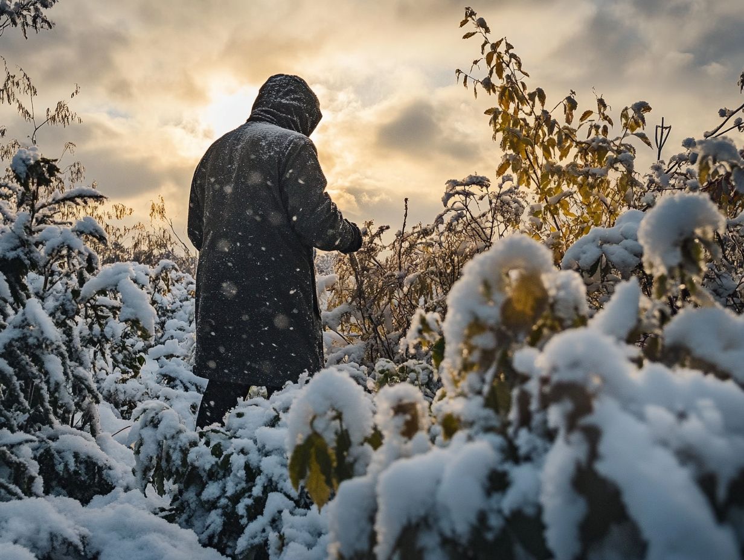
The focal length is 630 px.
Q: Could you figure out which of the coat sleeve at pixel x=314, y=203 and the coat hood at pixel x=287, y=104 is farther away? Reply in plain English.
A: That's the coat hood.
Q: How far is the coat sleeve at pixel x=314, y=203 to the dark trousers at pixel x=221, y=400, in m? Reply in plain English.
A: Looks like 0.79 m.
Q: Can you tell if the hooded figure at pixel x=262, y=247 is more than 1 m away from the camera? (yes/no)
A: yes
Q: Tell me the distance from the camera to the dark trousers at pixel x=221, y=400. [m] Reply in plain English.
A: Looks like 2.28 m.
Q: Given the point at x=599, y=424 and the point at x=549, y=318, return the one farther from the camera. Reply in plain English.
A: the point at x=549, y=318
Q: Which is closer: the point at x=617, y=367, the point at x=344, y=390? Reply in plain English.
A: Going with the point at x=617, y=367.
